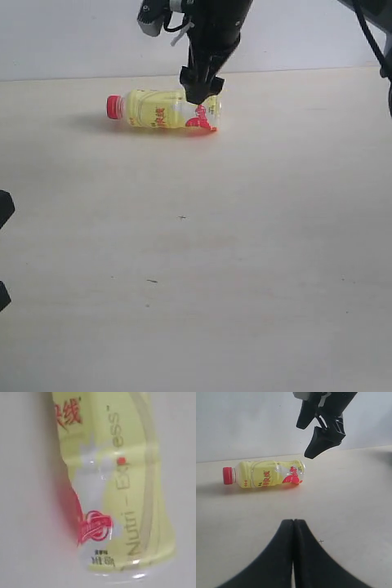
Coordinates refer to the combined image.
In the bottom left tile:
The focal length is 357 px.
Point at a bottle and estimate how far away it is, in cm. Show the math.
Pixel: (107, 459)
Edge pixels: (61, 454), (155, 439)
Size in the image = sqrt((155 - 61)**2 + (454 - 439)**2) = 95 px
True size ~ 5.8 cm
Distance from the camera = focal length * true size / size in the image = 357 * 5.8 / 95 = 21.8 cm
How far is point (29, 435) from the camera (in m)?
0.250
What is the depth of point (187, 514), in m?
0.297
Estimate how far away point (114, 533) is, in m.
0.210
